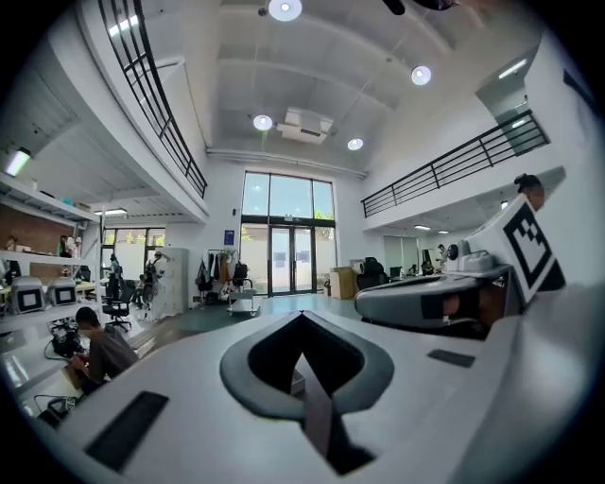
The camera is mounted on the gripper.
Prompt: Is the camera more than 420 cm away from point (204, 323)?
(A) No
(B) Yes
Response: (A)

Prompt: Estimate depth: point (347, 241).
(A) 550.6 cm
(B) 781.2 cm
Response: (A)

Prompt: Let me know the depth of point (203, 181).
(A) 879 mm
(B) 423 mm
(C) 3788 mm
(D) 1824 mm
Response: (C)

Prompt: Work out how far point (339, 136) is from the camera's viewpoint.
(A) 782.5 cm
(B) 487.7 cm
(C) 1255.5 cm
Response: (B)

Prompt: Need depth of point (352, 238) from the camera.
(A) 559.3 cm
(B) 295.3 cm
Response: (A)

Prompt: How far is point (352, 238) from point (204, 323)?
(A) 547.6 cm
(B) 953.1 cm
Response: (A)

